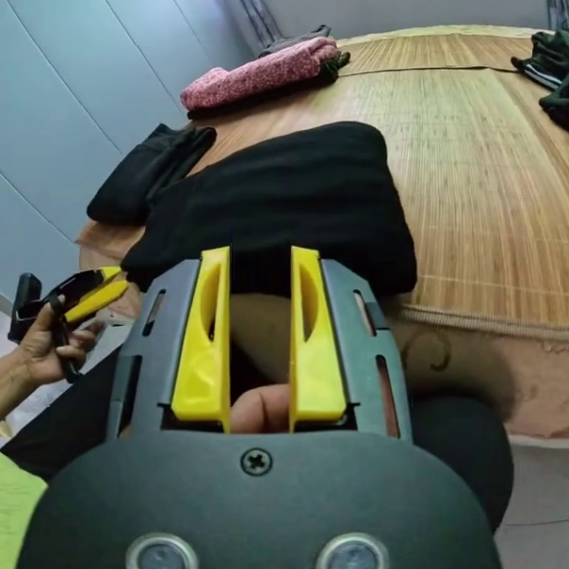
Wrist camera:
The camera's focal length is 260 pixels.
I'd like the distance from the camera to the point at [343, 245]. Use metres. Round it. The point at [343, 245] sits about 0.20 m away.
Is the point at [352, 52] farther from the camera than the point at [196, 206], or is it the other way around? The point at [352, 52], by depth.
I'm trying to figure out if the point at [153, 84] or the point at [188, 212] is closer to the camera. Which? The nearer one is the point at [188, 212].
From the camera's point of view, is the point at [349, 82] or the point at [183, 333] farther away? My answer is the point at [349, 82].
